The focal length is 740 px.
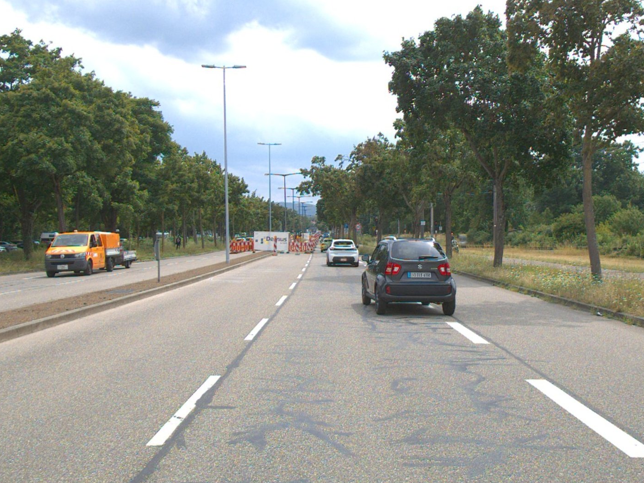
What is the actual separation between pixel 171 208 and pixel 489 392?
59660 mm

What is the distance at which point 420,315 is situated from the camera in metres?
15.2

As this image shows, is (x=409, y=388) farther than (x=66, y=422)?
Yes

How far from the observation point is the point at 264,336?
11.8m

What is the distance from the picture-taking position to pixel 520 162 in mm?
31038

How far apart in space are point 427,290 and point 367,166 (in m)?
50.8

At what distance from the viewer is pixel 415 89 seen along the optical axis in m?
34.4

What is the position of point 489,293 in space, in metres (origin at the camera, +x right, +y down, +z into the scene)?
(4.90, 1.46, 21.55)

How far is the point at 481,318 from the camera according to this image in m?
14.8

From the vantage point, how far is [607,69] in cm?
1851

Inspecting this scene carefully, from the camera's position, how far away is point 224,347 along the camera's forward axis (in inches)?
416

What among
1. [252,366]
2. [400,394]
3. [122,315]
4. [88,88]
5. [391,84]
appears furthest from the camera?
[88,88]

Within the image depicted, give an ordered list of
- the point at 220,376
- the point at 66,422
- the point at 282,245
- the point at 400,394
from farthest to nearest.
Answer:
the point at 282,245 → the point at 220,376 → the point at 400,394 → the point at 66,422

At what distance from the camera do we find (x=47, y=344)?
10750 millimetres

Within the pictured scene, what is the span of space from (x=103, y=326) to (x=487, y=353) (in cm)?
661

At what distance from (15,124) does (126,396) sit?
133ft

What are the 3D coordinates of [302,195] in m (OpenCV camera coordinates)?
(-2.10, -4.72, 79.77)

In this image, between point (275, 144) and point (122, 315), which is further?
point (275, 144)

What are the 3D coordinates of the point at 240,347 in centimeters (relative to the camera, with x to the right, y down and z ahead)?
(-116, 144, 1063)

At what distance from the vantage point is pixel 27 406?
6.78 metres

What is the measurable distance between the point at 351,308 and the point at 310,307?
945mm

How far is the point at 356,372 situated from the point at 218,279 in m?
19.9

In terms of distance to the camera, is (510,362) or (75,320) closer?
(510,362)
